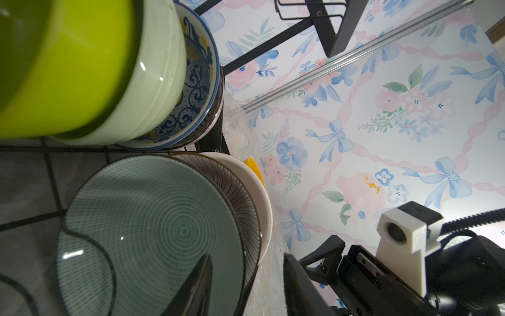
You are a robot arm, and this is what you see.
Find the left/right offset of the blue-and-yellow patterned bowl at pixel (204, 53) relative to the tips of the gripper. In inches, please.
It's 1.5 in to the left.
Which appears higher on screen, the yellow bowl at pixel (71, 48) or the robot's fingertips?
The yellow bowl at pixel (71, 48) is higher in the 2D image.
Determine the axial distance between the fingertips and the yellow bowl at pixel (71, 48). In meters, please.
0.006 m from the fingertips.
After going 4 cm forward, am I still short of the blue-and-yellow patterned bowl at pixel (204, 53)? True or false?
True.
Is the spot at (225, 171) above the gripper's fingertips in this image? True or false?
True.
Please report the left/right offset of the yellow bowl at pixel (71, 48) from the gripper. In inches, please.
2.3 in to the left, approximately.
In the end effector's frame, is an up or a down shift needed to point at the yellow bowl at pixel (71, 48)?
The gripper should go up.
